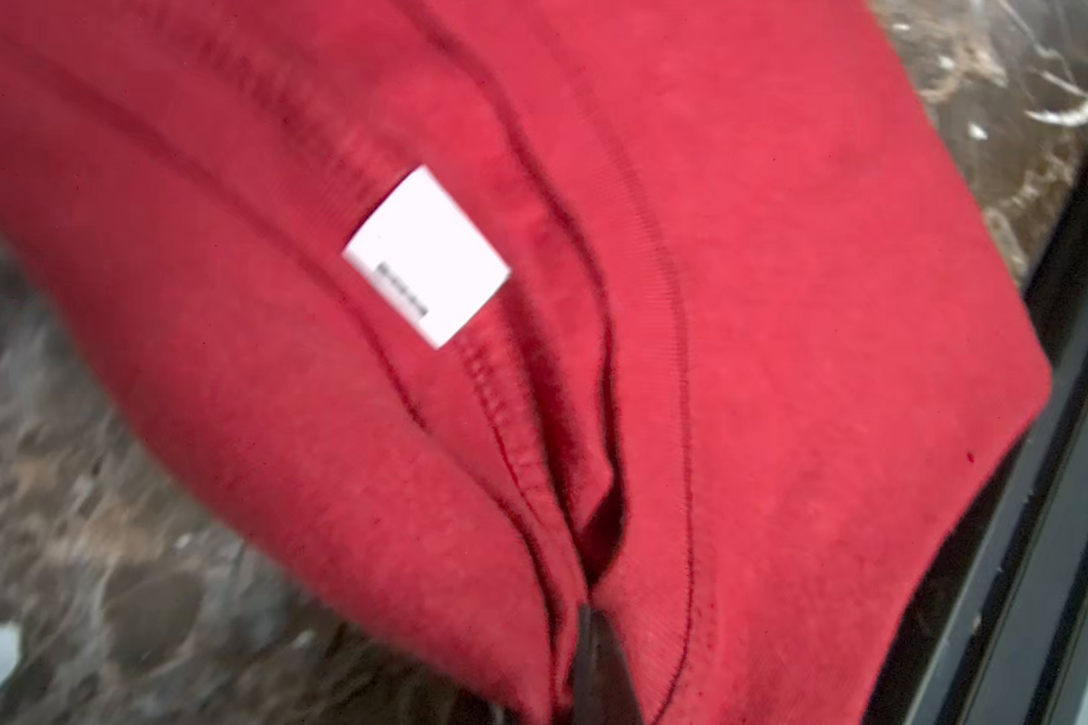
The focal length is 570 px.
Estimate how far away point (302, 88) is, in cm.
9.7
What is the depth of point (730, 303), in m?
0.127
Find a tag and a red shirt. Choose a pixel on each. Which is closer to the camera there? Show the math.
Tag: pixel (426, 257), depth ≈ 10.2 cm
Red shirt: pixel (758, 177), depth ≈ 13.6 cm
Depths: 10.2 < 13.6
Answer: tag
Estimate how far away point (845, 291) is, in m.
0.144
